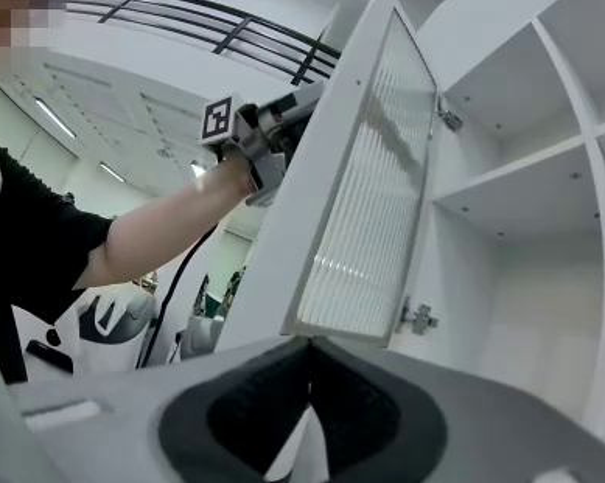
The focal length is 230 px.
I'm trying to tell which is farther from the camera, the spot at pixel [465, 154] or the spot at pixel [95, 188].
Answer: the spot at pixel [95, 188]
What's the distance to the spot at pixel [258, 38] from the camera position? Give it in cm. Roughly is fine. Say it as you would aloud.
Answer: one hundred ninety centimetres
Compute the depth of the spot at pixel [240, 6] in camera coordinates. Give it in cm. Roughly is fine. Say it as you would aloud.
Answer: two hundred ten centimetres
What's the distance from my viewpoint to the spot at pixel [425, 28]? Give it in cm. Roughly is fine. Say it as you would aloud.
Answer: one hundred thirty-seven centimetres
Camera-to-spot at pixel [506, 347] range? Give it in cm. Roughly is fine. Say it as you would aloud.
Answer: thirty-six centimetres
